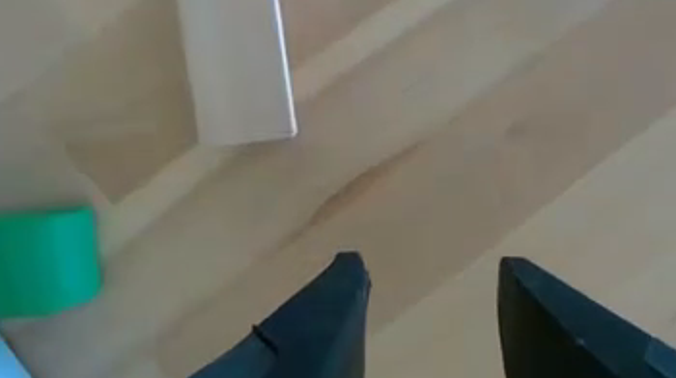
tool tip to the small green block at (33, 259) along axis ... 8 cm
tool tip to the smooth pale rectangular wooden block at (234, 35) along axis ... 9 cm
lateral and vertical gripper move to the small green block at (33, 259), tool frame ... 12 cm to the left and 3 cm down
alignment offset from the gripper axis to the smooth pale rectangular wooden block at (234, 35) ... 5 cm to the left and 3 cm up
